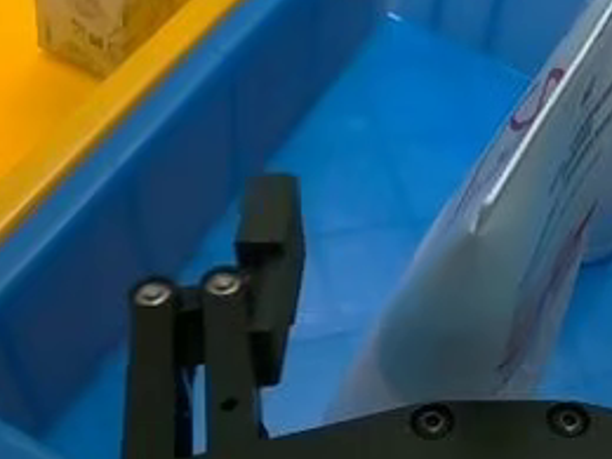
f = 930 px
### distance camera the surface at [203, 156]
~28.1 cm.

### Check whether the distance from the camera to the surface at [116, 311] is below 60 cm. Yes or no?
Yes.

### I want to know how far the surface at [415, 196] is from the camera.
~32.8 cm.

